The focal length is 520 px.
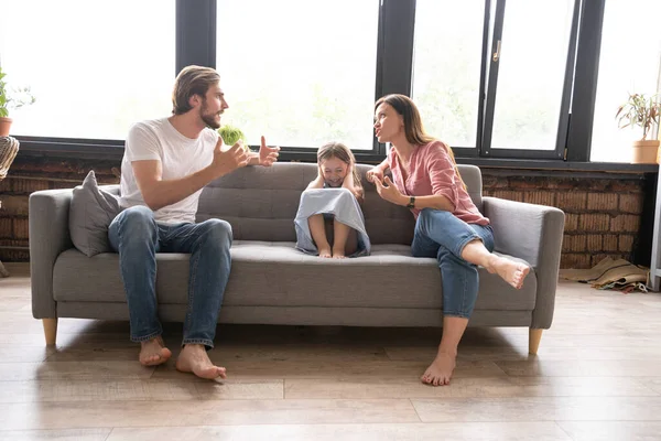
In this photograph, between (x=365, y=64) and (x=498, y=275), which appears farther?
(x=365, y=64)

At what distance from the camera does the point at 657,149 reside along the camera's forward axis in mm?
3854

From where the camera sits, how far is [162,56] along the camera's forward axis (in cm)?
371

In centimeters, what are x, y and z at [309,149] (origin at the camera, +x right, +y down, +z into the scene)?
(-16, -52, 381)

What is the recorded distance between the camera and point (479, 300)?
2.13 m

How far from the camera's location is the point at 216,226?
6.62ft

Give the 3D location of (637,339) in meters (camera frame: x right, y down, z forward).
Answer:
(1.46, 0.56, 2.47)

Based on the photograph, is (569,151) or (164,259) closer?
(164,259)

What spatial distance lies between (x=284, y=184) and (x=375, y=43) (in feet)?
5.26

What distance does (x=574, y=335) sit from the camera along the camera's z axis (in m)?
2.47

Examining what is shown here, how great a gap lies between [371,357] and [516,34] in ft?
9.19

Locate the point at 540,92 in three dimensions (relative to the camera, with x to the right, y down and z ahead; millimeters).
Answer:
(1577, -964, 3908)

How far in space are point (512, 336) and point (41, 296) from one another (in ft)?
6.75

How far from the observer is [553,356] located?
7.17ft

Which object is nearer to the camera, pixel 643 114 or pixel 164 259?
pixel 164 259

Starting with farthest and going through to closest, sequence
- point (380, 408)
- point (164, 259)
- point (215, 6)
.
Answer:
point (215, 6)
point (164, 259)
point (380, 408)

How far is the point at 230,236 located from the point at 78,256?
602 millimetres

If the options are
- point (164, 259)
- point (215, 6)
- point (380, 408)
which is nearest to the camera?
point (380, 408)

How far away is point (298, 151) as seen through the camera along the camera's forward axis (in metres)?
3.79

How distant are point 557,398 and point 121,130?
3.27 metres

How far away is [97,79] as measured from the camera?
3.72m

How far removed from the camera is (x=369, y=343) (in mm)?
2299

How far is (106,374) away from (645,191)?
3.96 meters
